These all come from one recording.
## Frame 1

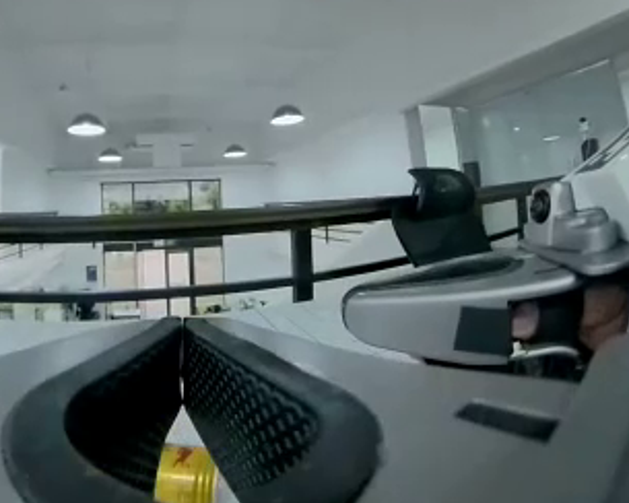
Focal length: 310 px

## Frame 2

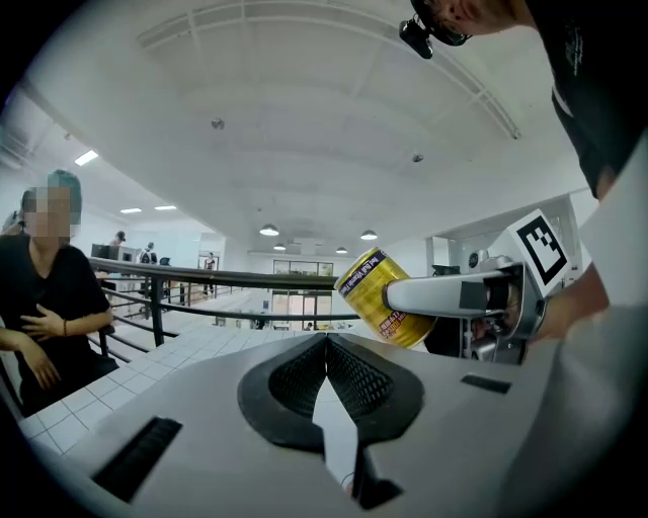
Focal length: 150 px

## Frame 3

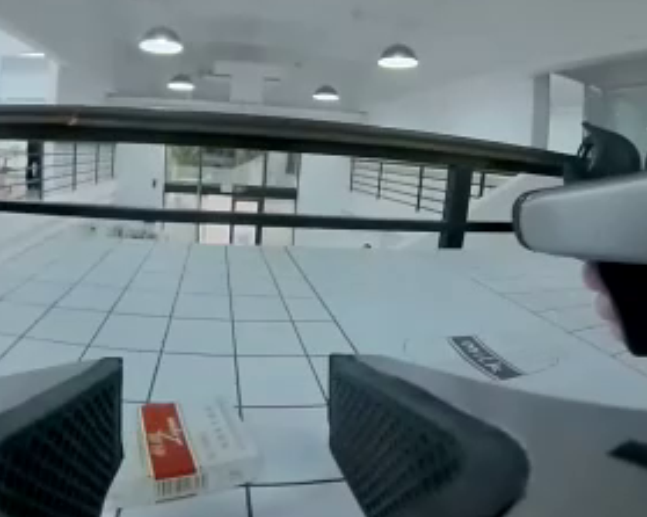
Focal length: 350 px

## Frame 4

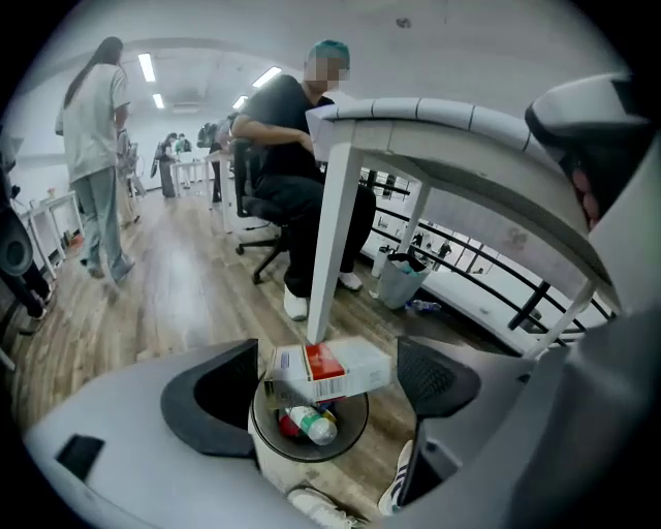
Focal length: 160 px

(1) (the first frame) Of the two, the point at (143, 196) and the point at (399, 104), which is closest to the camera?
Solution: point at (399, 104)
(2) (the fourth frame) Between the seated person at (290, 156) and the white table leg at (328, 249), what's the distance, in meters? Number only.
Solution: 0.50
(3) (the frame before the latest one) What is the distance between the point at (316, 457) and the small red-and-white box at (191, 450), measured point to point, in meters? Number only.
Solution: 0.08
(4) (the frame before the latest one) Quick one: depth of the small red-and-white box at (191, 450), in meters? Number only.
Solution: 0.18
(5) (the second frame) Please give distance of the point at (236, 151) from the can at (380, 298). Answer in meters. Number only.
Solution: 3.93
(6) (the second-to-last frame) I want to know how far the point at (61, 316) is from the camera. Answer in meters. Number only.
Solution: 0.30
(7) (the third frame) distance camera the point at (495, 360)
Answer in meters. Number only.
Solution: 0.36
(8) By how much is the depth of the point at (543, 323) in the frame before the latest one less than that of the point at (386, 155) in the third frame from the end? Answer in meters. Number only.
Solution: 2.46
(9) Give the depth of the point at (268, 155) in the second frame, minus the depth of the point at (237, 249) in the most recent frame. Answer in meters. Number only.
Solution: 1.85
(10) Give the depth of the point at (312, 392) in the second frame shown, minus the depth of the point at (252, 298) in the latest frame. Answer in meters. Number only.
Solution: -0.67
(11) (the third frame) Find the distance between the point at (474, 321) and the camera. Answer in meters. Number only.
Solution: 0.45
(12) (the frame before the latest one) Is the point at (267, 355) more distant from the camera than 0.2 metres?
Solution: Yes.
